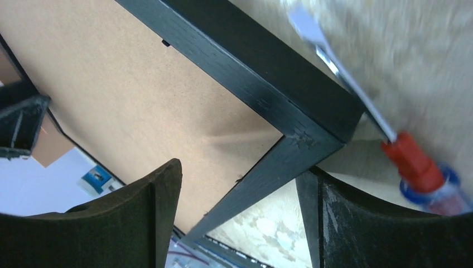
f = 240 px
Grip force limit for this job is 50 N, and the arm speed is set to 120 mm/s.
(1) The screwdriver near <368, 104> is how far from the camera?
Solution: 9.6 cm.
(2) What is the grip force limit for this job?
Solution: The grip force limit is 50 N.
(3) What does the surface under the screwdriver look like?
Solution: Pale with a blurry, mottled pattern
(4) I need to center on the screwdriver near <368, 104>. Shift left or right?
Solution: Right.
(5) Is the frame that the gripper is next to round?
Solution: No, it has straight sides and a corner.
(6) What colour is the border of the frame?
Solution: Black
